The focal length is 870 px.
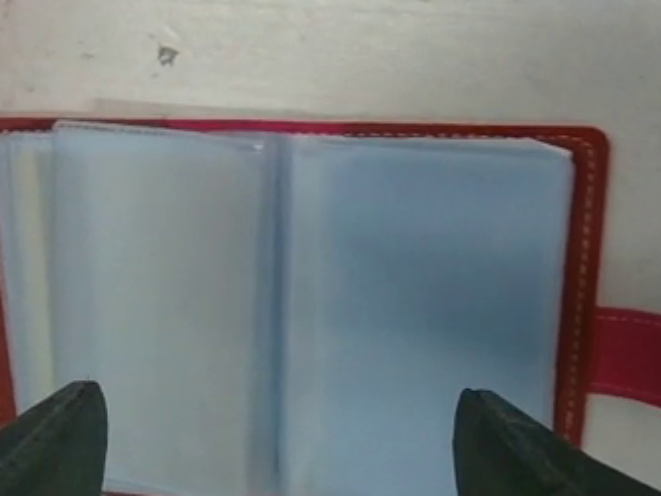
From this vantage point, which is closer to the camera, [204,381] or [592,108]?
[592,108]

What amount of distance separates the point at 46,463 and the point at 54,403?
0.89 inches

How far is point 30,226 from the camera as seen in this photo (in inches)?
8.42

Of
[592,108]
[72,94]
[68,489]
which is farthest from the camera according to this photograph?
[72,94]

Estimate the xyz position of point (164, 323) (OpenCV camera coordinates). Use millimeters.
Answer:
(-41, 19, 213)

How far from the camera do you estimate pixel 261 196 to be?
0.202m

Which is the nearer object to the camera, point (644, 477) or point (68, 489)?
point (68, 489)

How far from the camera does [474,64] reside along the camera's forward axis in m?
0.195

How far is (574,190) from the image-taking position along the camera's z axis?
193 millimetres

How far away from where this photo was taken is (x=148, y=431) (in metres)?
0.220

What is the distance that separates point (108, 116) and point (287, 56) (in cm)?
4.8

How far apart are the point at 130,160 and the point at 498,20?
89 mm

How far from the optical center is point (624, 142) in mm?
193

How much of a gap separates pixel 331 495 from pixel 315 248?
2.55 inches

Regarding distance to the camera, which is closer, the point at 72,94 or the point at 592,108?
the point at 592,108

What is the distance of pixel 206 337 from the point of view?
0.212 meters

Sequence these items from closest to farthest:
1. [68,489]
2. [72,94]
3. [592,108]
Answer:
[68,489]
[592,108]
[72,94]

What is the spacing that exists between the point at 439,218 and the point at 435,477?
0.213ft

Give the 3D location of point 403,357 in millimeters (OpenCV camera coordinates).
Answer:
(17, 26, 205)

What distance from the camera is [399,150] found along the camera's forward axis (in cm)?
19.5

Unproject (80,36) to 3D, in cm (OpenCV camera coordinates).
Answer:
(-6.1, -5.1, 21.0)

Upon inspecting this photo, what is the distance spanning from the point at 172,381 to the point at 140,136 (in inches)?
2.41

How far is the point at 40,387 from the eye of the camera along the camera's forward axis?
225 millimetres
